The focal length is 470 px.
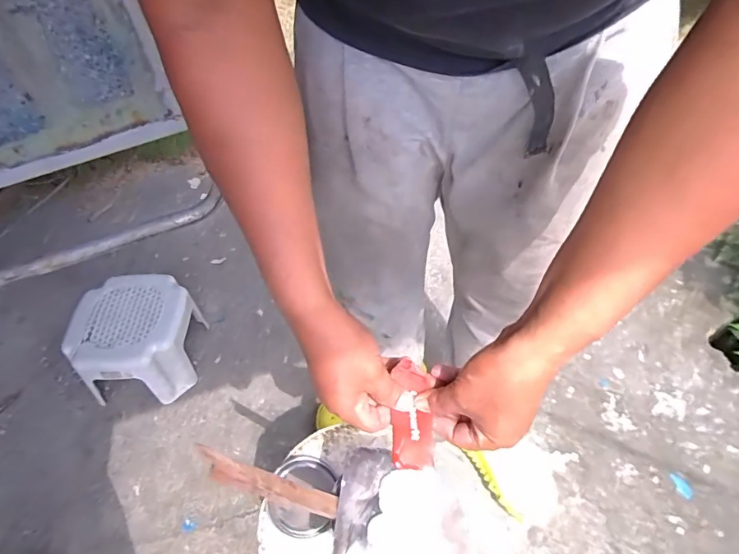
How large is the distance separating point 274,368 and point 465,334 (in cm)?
52.5

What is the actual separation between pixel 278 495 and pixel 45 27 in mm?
598

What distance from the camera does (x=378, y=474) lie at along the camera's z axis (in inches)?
19.71

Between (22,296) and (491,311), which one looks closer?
(491,311)

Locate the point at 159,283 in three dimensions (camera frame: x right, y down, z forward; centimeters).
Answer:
(-51.9, 1.7, 110.3)

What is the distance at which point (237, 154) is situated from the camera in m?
0.349

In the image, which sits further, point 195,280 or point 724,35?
point 195,280

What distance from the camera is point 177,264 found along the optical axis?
55.16 inches

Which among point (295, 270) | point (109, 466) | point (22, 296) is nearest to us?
point (295, 270)

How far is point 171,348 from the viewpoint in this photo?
1.024 meters

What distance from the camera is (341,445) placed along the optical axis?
646 mm

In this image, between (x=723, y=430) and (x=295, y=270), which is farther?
(x=723, y=430)

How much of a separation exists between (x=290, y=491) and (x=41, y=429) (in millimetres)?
936

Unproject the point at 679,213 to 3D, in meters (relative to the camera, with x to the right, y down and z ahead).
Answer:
(0.187, -0.039, 0.304)

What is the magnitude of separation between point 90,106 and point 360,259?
43.0 centimetres

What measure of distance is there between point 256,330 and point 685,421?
3.294 feet

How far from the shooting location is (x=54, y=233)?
148.1 centimetres

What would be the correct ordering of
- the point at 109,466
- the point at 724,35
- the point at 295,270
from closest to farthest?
the point at 724,35
the point at 295,270
the point at 109,466

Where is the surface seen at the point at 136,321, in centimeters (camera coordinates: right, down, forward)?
(-54.2, 10.4, 103.6)

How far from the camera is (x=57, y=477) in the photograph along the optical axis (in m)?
0.961

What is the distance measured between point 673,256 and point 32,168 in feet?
2.511

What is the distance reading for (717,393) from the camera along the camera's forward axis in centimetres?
112.5

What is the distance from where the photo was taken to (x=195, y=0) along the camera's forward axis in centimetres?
28.9
